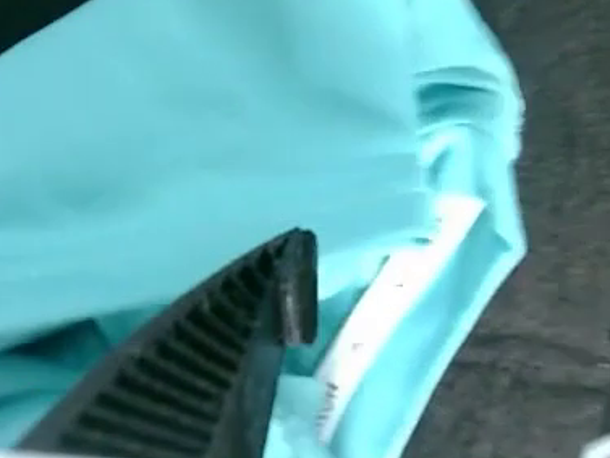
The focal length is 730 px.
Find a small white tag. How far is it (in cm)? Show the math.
Location: (413, 266)
Opposite edges: (364, 295), (402, 320)
Size in the image = sqrt((402 - 364)^2 + (320 - 295)^2) = 45 px
Physical size: about 1.1 cm
Depth = focal length * physical size / size in the image = 730 * 1.1 / 45 = 17.8 cm
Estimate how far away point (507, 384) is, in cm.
18.2
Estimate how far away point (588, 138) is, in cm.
17.7
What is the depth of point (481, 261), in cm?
17.1
